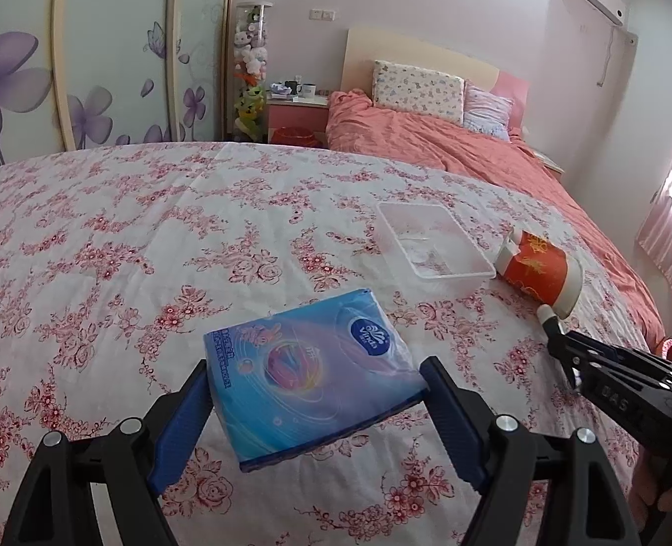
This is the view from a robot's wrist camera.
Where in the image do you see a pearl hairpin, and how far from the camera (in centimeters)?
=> There isn't a pearl hairpin in this view.
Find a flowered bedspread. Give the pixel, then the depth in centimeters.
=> (x=123, y=257), 20 centimeters
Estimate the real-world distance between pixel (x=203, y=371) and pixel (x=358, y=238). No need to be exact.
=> 19 centimeters
